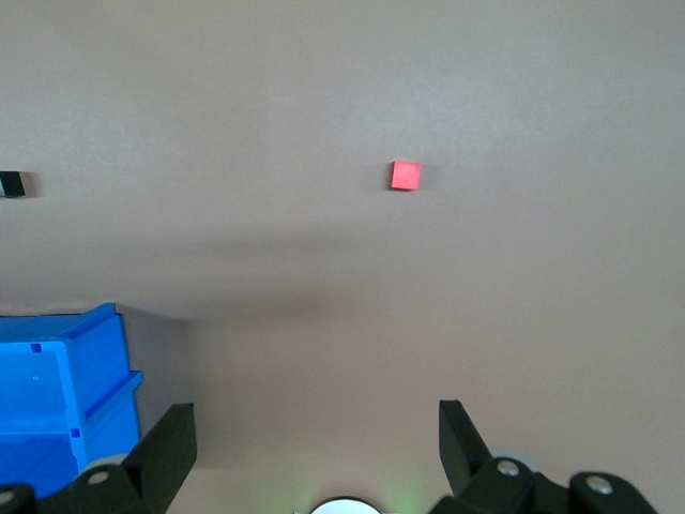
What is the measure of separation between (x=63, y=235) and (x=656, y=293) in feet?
2.875

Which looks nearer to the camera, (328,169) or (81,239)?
(328,169)

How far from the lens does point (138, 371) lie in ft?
2.169

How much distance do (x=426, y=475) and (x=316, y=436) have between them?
19.1cm

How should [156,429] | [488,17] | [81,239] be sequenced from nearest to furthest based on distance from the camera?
[156,429], [488,17], [81,239]

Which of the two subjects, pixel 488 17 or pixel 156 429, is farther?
pixel 488 17

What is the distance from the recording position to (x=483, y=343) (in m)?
0.618

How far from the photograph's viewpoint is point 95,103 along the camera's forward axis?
0.577 m

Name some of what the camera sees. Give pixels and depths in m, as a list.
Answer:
- red cube (406,174): 0.554 m
- black cube (10,185): 0.590 m

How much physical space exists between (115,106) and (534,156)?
23.02 inches

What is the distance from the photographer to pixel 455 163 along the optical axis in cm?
56.7

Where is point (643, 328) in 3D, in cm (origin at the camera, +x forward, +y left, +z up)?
(59.8, -43.6, -10.1)

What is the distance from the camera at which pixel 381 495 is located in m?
0.684

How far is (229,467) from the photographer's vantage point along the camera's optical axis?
690 mm

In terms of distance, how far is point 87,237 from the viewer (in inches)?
24.38

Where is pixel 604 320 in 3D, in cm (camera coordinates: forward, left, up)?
(60.0, -37.8, -9.1)

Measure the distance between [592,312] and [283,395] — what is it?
482 millimetres

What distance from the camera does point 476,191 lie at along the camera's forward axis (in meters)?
0.572
